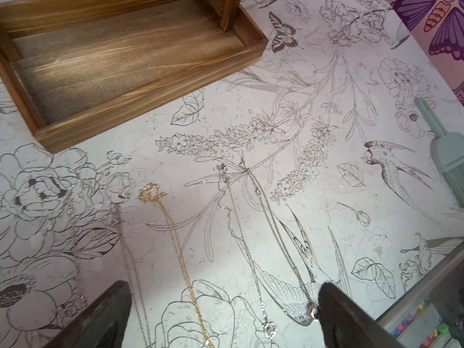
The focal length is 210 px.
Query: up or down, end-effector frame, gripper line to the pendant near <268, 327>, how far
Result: down 14.8 cm
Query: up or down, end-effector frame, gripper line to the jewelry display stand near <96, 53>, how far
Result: up 9.1 cm
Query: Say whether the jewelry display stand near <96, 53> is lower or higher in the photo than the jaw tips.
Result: higher
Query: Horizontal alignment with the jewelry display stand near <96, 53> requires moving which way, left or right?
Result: left
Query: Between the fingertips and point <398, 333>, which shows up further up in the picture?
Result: the fingertips
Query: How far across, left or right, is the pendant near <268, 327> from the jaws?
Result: right 4.5 cm
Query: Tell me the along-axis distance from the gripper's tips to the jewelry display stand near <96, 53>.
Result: 24.2 cm
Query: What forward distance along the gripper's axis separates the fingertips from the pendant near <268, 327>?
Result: 6.9 cm
